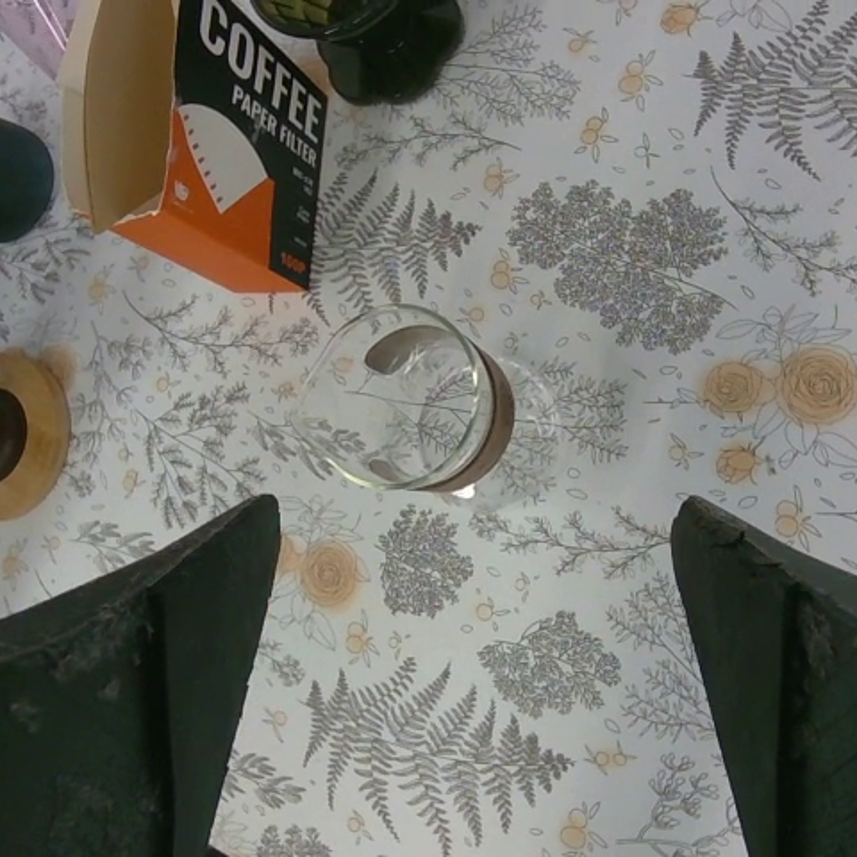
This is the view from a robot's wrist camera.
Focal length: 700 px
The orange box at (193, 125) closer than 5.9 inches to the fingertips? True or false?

False

